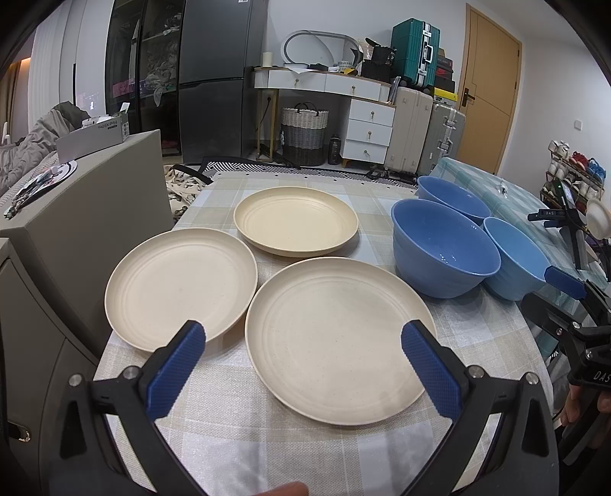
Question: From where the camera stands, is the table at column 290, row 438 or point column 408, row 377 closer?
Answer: Looks like the table at column 290, row 438.

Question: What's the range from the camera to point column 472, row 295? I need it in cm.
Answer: Approximately 29.2 cm.

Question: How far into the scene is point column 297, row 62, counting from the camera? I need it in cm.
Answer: The camera is 147.1 cm from point column 297, row 62.

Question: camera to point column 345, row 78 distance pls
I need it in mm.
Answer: Roughly 1254 mm from the viewpoint.

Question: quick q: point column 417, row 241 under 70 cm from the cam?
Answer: Yes.

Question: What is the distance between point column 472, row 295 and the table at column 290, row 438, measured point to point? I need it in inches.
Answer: Around 12.7 in, point to point.

